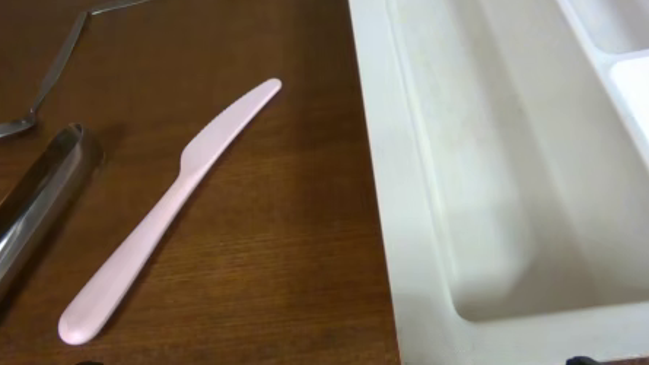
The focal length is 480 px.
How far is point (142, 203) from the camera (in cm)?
25.0
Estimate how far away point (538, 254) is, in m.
0.199
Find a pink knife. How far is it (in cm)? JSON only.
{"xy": [95, 302], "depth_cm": 21.8}
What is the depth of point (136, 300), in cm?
22.1
